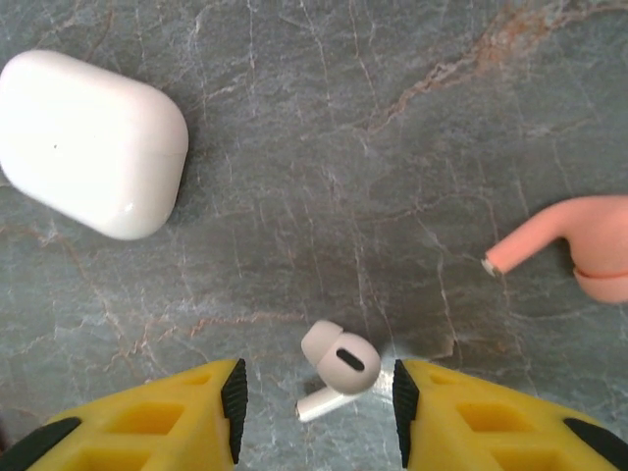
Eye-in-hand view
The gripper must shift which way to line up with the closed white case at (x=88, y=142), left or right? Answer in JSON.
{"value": "left"}
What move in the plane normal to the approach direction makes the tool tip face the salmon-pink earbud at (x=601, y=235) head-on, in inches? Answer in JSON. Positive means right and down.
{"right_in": 2.2, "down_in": -1.6}
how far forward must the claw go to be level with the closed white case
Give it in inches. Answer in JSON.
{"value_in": 1.2}
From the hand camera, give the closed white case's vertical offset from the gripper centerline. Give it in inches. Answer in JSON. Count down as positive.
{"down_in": -2.0}
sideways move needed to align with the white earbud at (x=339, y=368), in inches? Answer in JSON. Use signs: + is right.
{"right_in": 0.2}
